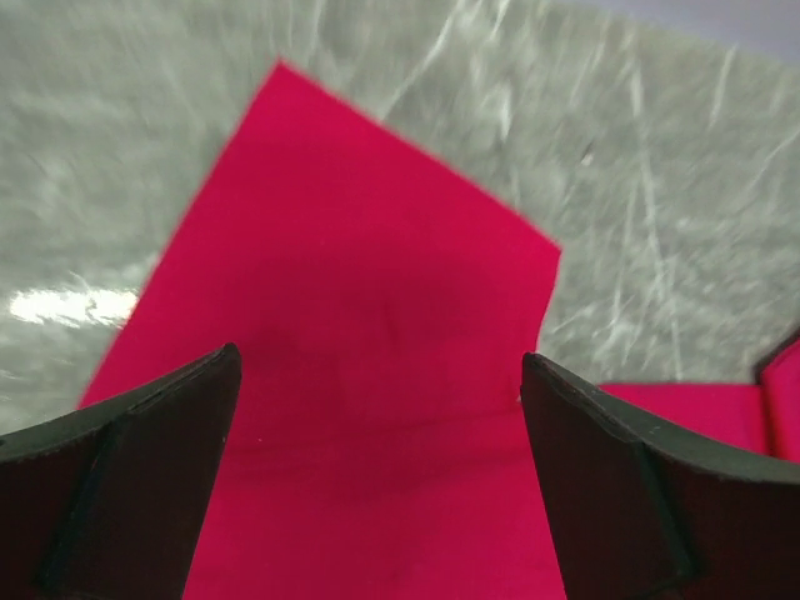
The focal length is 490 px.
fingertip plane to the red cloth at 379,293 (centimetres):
7.9
